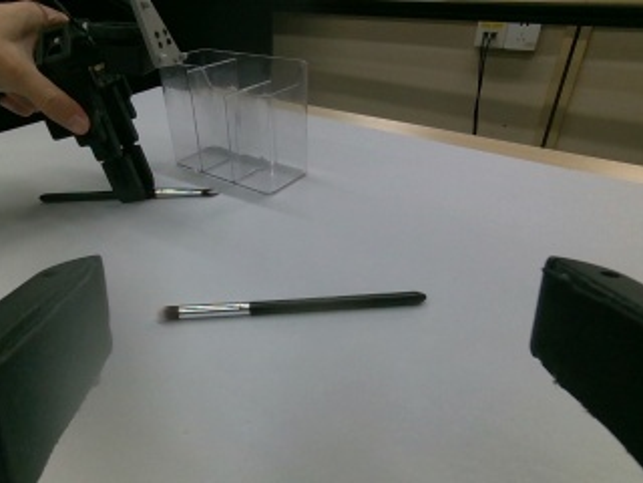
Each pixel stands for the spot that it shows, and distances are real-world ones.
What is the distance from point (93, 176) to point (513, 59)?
52.40 inches

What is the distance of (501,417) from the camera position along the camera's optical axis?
7.77 inches

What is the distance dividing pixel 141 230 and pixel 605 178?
0.396 metres

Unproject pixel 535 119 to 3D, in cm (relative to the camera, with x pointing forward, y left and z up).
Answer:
(141.6, -65.8, 37.7)

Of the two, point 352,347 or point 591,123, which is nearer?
point 352,347

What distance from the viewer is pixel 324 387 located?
0.208m

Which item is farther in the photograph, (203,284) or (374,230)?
(374,230)

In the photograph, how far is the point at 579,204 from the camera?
0.364 metres

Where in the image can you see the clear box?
[238,121]

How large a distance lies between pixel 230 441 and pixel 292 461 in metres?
0.028

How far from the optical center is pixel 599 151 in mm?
1380

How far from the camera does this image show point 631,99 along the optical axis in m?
1.283

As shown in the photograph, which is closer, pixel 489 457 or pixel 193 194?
pixel 489 457

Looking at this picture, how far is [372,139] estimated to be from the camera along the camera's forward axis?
1.590 feet

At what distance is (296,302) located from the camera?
251mm

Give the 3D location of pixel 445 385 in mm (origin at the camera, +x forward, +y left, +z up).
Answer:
(211, -57, -68)

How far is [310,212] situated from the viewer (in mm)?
348

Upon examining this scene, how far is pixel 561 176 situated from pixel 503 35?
1.110m
